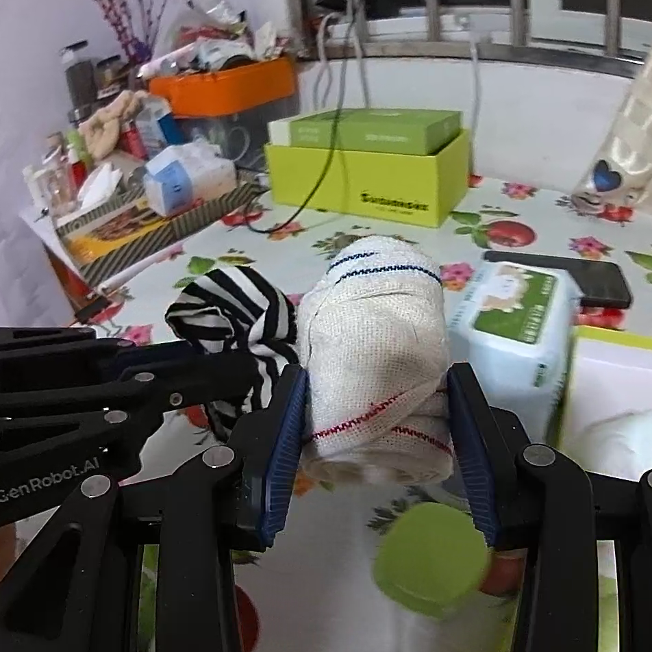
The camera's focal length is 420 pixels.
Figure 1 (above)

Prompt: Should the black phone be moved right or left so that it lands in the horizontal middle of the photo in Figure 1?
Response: left

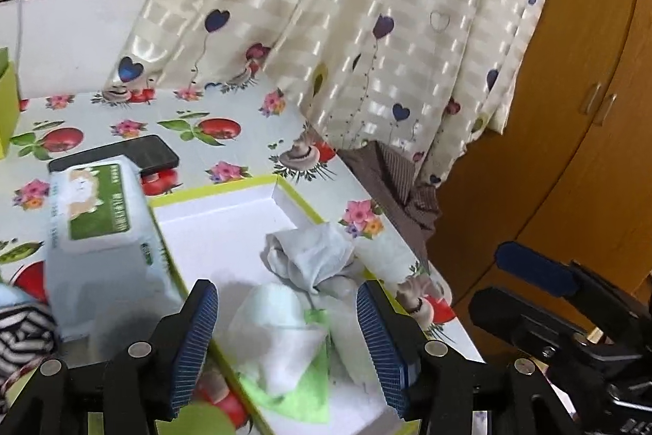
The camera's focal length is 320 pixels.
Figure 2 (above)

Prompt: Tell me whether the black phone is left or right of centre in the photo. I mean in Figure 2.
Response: left

